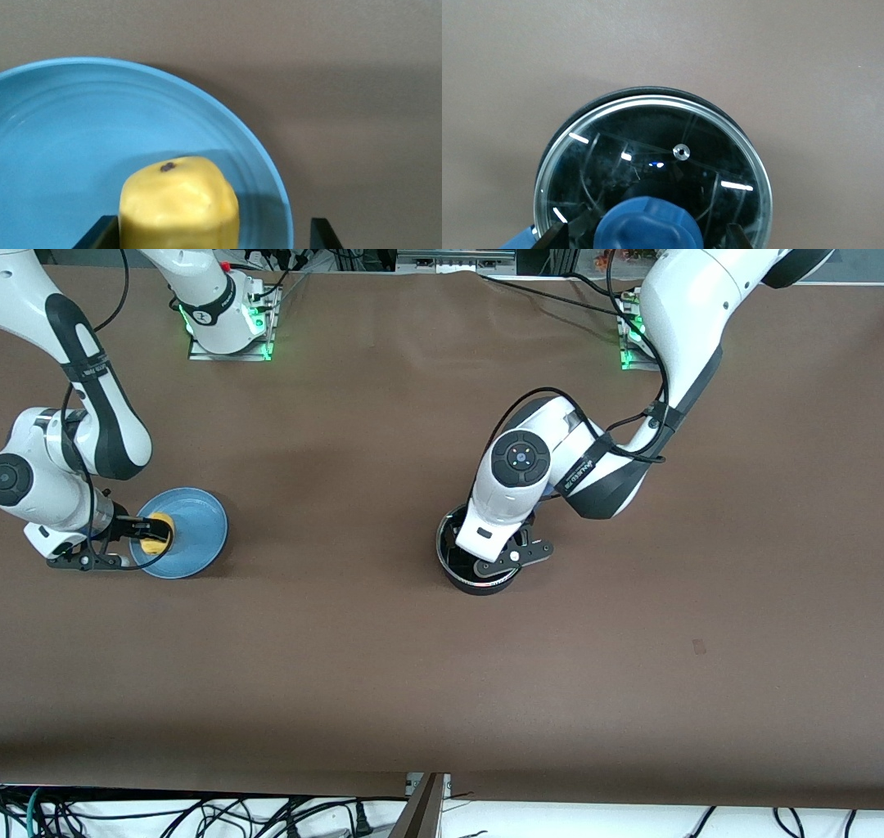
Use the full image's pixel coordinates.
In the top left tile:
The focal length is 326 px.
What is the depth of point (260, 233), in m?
0.185
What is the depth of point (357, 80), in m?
0.178
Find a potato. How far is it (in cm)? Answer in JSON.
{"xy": [181, 238], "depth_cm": 14.1}
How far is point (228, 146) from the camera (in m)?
0.174
